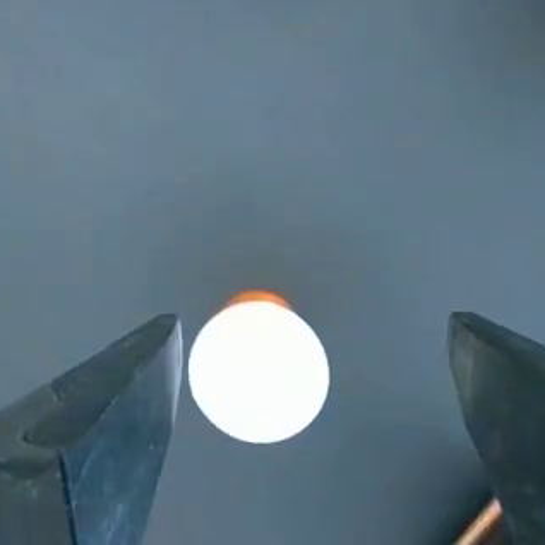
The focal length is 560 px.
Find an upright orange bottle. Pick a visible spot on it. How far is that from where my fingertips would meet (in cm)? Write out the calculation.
Where the fingertips would meet: pixel (313, 334), depth ≈ 10.9 cm
Upright orange bottle: pixel (257, 369), depth ≈ 18.7 cm
Forward = object depth − fingertip depth = 18.7 − 10.9 = 7.8 cm
Right of the fingertips ≈ -1.1 cm
Down from the fingertips ≈ 2.5 cm
Distance = √(forward² + right² + down²) = √(7.8² + (-1.1)² + 2.5²) = 8.3 cm
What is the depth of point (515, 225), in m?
0.252
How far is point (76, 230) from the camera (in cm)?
24.9
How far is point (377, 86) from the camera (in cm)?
24.8
